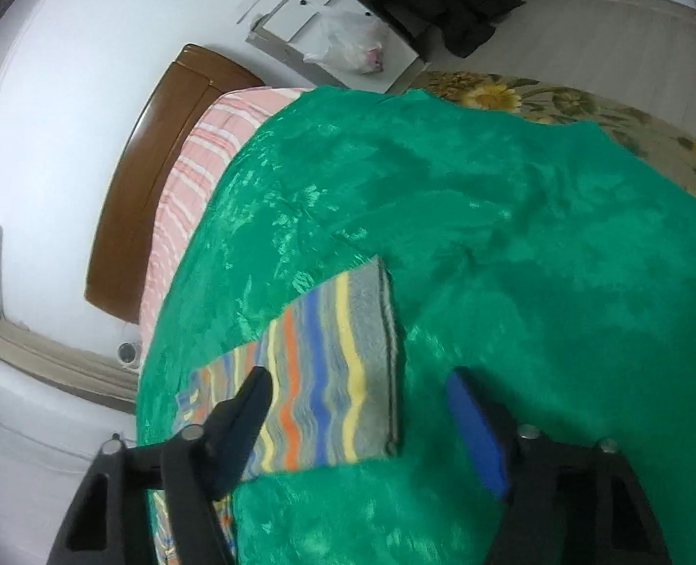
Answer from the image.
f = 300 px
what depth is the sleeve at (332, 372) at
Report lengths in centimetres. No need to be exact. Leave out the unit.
15
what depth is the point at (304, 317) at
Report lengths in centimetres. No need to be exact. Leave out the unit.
19
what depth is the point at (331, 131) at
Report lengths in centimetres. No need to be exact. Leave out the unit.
34
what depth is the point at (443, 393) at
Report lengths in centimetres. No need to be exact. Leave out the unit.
11
